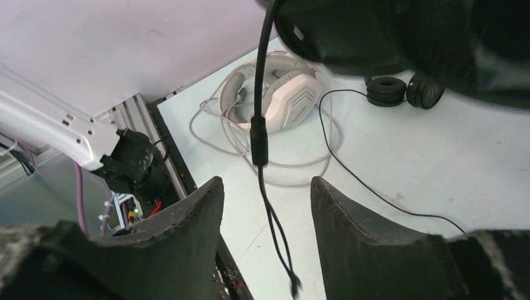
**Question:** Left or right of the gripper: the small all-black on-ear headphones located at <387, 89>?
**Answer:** right

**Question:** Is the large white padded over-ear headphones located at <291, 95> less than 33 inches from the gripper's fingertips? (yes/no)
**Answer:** yes

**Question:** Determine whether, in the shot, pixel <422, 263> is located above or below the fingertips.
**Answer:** below

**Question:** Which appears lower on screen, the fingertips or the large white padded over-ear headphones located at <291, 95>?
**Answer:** the fingertips

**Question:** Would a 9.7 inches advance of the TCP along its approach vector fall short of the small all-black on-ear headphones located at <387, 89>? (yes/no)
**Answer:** yes

